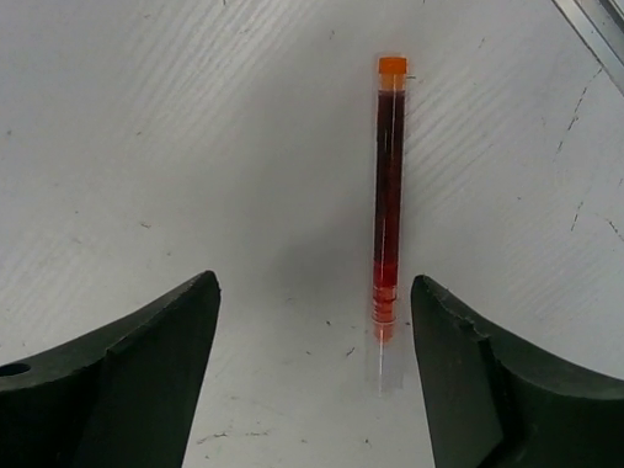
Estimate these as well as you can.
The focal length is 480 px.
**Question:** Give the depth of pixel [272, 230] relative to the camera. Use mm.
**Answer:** about 192 mm

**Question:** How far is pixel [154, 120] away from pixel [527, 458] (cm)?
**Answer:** about 15.8 cm

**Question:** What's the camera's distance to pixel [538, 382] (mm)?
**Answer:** about 70 mm

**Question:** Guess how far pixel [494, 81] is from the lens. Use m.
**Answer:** about 0.168 m

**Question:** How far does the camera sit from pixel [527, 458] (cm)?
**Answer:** about 6.3 cm

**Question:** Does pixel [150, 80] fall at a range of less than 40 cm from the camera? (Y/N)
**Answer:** Y

